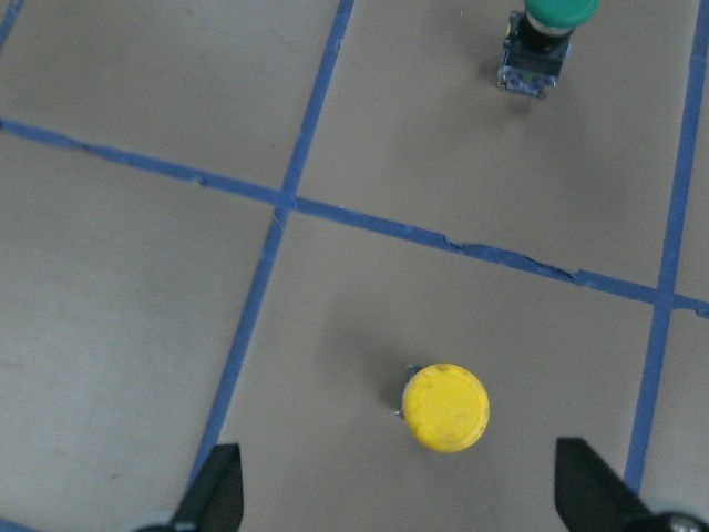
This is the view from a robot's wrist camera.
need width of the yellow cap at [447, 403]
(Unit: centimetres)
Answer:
~3.7 cm
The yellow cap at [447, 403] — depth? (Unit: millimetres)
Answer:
~228 mm
